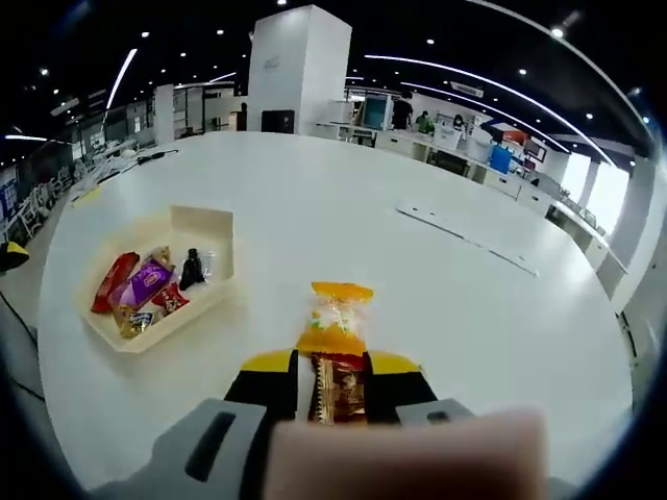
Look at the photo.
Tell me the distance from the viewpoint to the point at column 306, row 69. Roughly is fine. 2.0m.
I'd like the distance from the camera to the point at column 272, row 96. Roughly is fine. 2.3m.
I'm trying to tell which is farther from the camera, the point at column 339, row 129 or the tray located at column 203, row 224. The point at column 339, row 129.
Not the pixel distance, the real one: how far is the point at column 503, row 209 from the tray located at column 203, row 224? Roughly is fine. 0.7m.
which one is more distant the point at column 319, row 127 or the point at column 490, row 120 The point at column 490, row 120.
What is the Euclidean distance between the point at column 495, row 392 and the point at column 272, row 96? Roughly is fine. 3.2m.
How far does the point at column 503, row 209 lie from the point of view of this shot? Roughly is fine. 0.5m.
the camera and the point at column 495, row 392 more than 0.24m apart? No.
